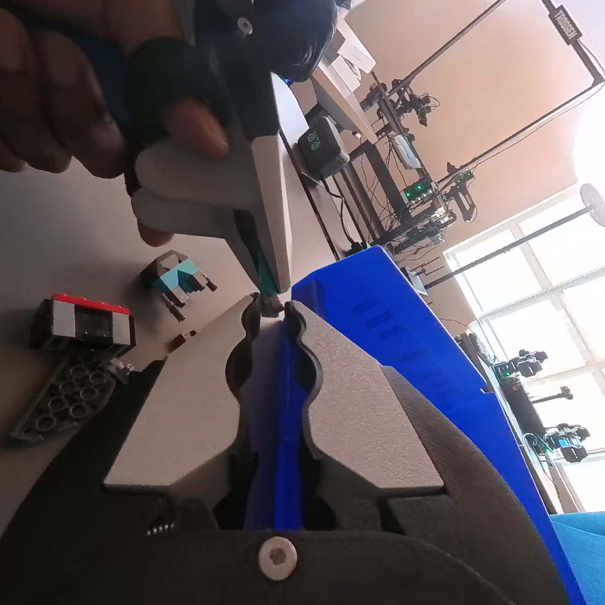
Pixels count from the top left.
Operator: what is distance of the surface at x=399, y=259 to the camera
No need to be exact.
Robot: 138 inches
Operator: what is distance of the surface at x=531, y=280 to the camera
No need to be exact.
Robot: 135 inches
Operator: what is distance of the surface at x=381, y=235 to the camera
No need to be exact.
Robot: 124 inches
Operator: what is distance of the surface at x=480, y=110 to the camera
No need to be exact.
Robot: 132 inches
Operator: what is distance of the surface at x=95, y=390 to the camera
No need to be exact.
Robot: 5 inches
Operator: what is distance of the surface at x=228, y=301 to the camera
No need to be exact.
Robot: 10 inches
